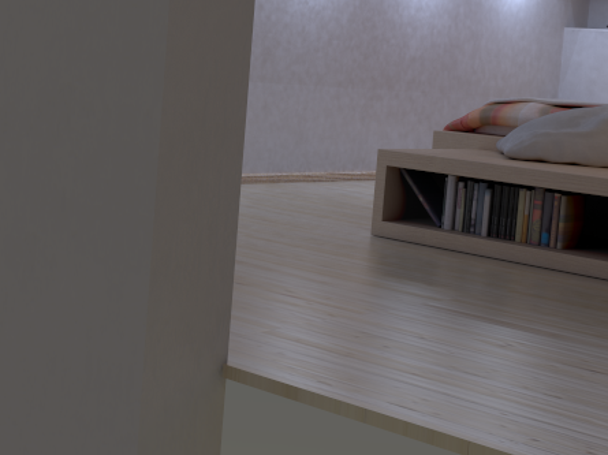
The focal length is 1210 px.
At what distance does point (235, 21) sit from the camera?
7.20 feet

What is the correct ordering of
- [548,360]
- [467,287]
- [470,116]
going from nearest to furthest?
[548,360]
[467,287]
[470,116]

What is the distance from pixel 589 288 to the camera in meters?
3.52

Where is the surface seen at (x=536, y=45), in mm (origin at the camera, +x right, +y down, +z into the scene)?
(1448, -1134, 7556)

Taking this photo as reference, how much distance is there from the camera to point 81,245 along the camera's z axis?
2.25m

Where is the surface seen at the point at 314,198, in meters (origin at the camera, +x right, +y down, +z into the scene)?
(0.05, -0.13, 5.30)

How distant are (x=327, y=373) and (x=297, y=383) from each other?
0.10 meters

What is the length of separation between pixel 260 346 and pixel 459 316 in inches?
26.4

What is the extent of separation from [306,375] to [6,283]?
63cm

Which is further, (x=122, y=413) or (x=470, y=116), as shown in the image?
(x=470, y=116)

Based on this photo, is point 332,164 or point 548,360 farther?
point 332,164

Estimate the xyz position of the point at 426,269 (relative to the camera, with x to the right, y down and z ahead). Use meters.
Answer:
(0.36, 0.12, 3.61)

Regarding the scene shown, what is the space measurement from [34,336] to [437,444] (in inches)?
32.7

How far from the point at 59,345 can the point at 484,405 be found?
2.61 feet

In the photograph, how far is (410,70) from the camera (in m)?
6.59

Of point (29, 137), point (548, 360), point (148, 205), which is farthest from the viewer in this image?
point (548, 360)

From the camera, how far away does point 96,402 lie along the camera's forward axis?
2236mm

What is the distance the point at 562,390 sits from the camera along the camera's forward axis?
91.7 inches

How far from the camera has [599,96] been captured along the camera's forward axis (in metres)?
7.67

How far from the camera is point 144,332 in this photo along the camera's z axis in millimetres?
2144

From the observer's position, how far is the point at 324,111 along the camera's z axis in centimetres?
609

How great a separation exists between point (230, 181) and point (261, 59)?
3.51m

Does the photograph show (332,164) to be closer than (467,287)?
No
